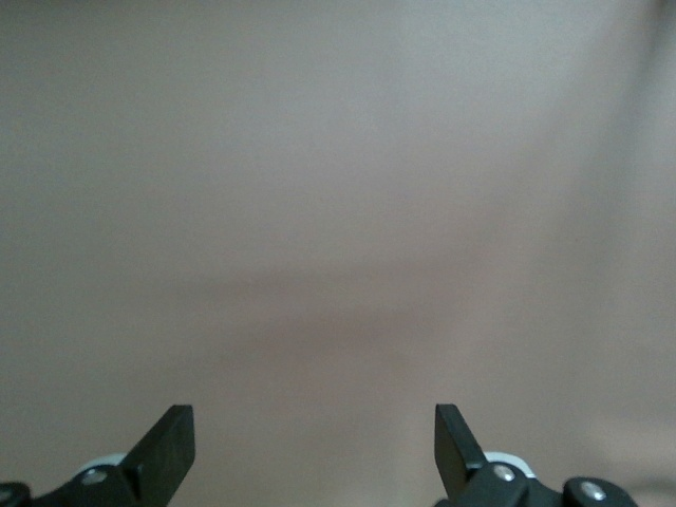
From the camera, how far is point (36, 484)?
2.110 feet

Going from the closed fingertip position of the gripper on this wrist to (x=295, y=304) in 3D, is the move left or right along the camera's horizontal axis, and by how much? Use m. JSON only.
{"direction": "left", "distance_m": 0.059}

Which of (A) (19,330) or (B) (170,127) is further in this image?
(A) (19,330)

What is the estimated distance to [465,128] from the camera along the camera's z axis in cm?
58.7

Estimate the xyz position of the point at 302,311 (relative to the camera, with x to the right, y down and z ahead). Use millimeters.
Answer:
(-59, 80, 622)

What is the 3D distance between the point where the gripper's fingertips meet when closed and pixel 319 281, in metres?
0.452

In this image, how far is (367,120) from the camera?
1.892ft

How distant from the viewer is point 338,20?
21.62 inches

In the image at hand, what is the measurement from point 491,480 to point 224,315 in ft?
1.828

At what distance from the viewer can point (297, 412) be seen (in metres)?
0.652

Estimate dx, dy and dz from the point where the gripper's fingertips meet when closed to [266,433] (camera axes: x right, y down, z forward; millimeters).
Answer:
(-110, 220, 491)

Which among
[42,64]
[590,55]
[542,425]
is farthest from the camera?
[542,425]

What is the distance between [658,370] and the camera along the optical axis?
68.3 centimetres

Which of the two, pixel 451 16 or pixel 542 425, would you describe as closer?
pixel 451 16

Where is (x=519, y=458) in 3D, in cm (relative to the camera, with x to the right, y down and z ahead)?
(30.6, 34.5, 69.7)

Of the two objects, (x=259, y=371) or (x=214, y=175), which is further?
(x=259, y=371)

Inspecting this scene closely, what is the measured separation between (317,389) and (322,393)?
1.1 cm

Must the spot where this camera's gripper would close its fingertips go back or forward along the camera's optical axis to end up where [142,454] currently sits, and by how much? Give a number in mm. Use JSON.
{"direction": "back", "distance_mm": 48}

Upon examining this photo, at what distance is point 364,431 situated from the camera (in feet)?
2.187

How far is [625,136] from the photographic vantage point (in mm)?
605

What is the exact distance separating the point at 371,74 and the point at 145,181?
0.349m

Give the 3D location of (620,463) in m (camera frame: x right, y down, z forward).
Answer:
(0.490, 0.360, 0.712)

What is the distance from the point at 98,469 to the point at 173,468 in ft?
0.099

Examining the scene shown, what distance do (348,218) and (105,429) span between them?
503 mm

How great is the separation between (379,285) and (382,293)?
0.042 ft

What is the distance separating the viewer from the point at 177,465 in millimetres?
136

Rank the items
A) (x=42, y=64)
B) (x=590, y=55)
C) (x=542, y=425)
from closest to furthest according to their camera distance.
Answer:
1. (x=42, y=64)
2. (x=590, y=55)
3. (x=542, y=425)
